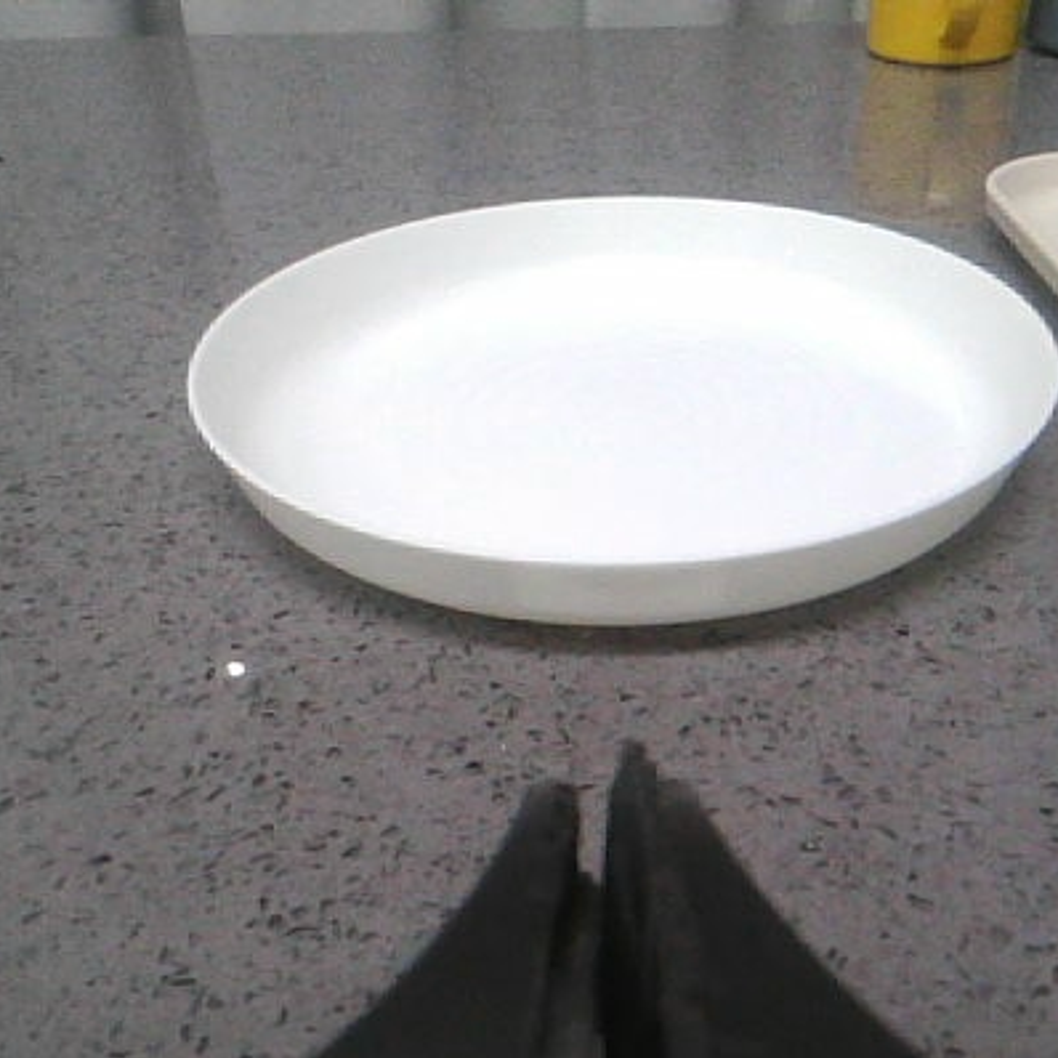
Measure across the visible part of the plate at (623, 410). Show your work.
Actual size ≈ 17.0 cm
Edge pixels: (192, 410), (1051, 410)
Apparent size = 1051 - 192 = 859 px
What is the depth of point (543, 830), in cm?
10.9
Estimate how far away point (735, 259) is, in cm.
36.2
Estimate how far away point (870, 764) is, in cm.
20.0
